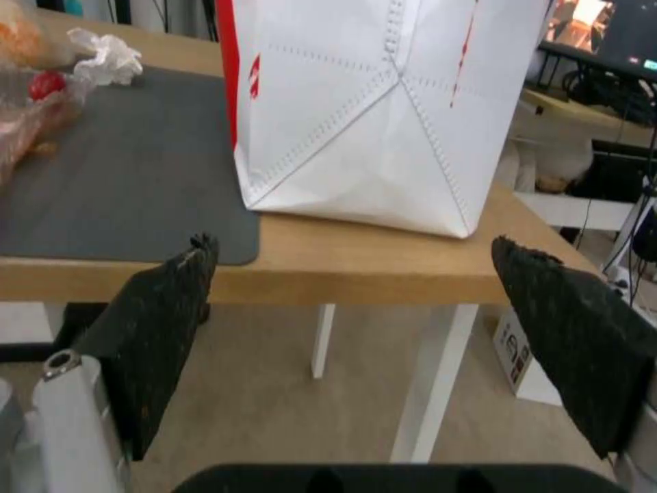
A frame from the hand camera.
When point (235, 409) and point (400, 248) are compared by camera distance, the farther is point (235, 409).
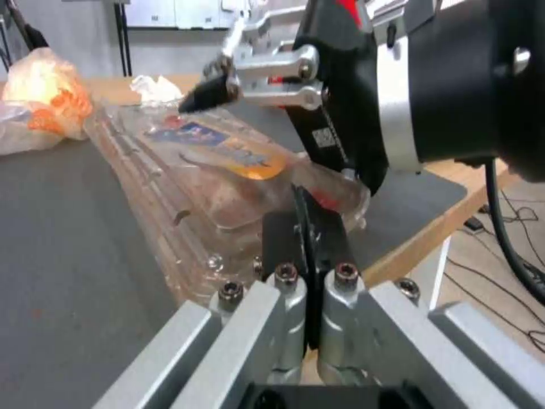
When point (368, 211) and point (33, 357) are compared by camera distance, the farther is point (368, 211).
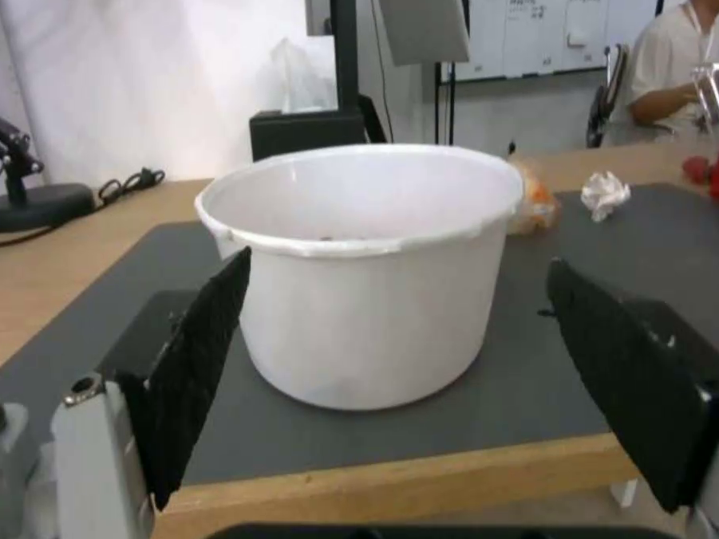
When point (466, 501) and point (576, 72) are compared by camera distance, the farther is point (576, 72).
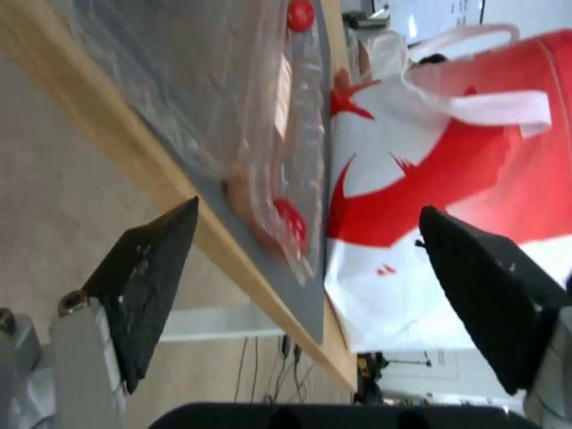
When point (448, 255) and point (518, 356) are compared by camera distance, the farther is point (448, 255).
